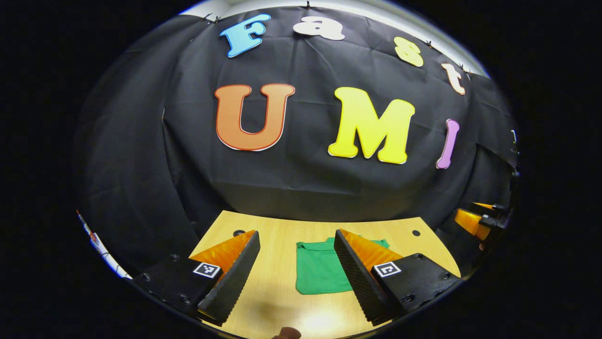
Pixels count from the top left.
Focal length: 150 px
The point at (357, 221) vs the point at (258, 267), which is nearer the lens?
The point at (258, 267)
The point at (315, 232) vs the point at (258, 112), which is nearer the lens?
The point at (258, 112)
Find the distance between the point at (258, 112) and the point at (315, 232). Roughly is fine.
0.58 m
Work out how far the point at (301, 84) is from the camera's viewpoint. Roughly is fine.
0.46 m
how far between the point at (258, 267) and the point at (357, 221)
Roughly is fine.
0.48 m
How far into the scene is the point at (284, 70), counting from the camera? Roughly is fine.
0.44 m
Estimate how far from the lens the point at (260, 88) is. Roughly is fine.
0.47 m
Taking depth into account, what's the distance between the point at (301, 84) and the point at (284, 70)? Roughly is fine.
0.10 m
